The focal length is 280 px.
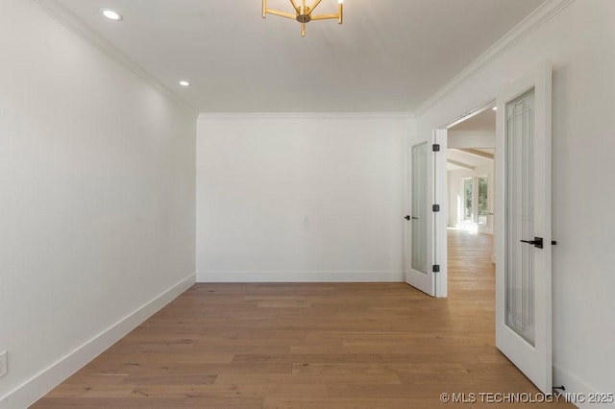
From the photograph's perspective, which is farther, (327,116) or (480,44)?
(327,116)

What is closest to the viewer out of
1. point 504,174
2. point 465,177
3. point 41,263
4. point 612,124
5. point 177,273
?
point 612,124

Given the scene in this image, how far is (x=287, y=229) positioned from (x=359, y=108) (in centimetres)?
213

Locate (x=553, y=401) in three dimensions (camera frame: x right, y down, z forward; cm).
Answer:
(160, 128, 184)

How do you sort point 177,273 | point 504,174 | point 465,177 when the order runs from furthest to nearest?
point 465,177 → point 177,273 → point 504,174

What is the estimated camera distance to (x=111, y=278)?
258cm

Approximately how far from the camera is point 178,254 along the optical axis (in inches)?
153

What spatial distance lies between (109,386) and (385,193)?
12.8ft

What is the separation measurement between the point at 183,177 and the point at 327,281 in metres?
2.65

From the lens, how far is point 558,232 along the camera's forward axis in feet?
6.30

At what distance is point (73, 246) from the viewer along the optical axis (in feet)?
7.11

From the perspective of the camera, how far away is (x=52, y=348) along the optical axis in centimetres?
199

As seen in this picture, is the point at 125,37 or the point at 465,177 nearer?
the point at 125,37

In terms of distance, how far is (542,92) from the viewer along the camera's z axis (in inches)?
73.7

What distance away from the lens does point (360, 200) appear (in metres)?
4.45

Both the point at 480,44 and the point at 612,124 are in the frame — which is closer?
the point at 612,124

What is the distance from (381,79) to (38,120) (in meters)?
3.01

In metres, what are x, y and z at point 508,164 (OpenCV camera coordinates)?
(1.66, -0.33, 2.34)

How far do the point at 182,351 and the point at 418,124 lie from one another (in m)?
4.22

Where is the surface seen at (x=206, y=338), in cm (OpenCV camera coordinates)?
(-97, 128, 270)

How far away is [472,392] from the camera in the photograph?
194cm

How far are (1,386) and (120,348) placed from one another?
904 millimetres

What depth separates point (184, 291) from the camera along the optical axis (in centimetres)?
402
